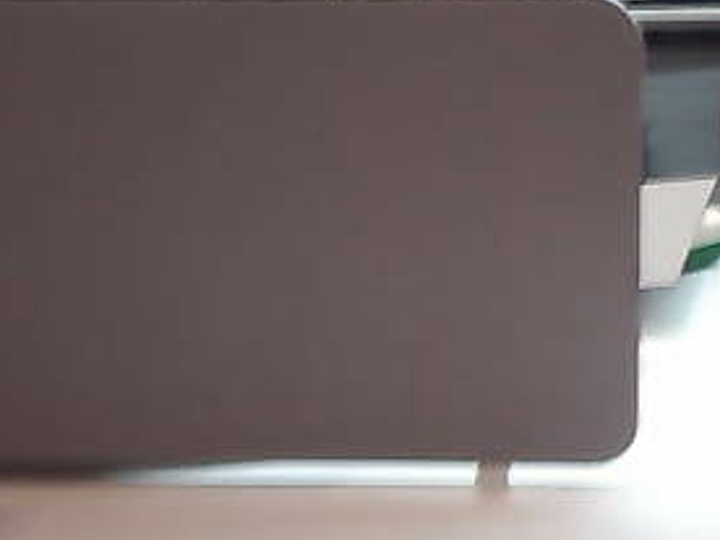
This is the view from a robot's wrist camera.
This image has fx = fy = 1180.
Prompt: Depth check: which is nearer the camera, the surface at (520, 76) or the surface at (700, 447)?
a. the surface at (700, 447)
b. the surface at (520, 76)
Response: b. the surface at (520, 76)

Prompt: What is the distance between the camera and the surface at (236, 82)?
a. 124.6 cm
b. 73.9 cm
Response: b. 73.9 cm

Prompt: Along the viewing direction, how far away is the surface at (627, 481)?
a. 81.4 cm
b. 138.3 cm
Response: a. 81.4 cm

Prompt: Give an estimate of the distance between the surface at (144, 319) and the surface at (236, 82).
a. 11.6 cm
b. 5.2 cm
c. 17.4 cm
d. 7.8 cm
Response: c. 17.4 cm

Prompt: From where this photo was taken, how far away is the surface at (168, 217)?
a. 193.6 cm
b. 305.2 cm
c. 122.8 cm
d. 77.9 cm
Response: d. 77.9 cm

